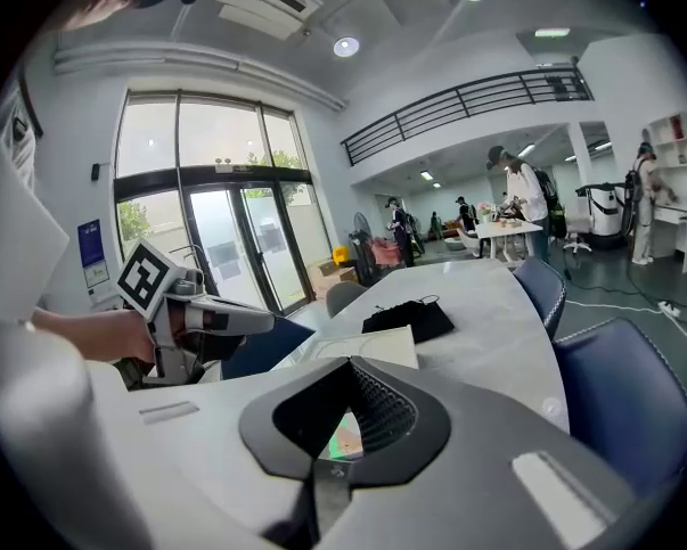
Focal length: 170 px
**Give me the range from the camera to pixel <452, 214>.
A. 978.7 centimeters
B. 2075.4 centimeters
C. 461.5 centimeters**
C.

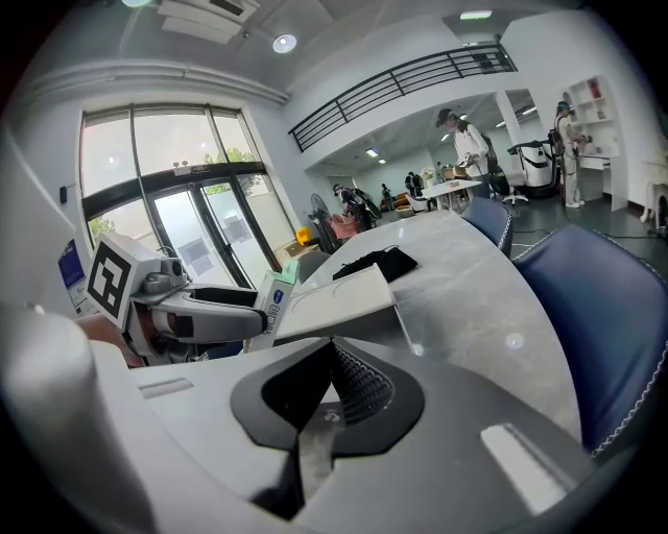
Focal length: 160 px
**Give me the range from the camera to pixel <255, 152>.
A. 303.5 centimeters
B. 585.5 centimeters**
A.

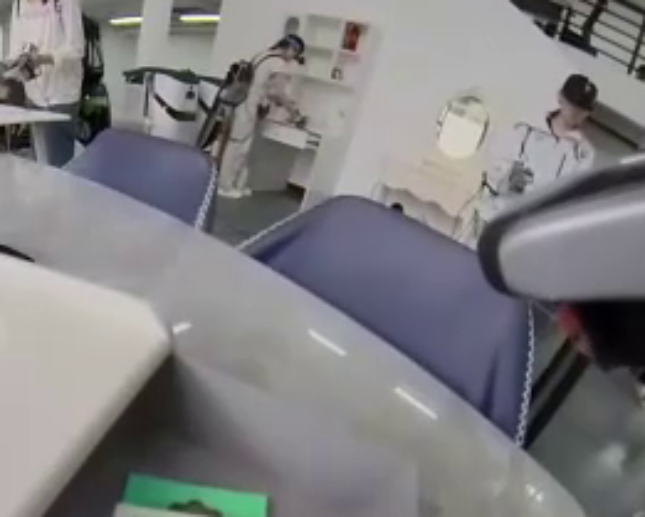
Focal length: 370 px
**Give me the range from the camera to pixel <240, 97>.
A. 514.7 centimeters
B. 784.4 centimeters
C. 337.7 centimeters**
C.

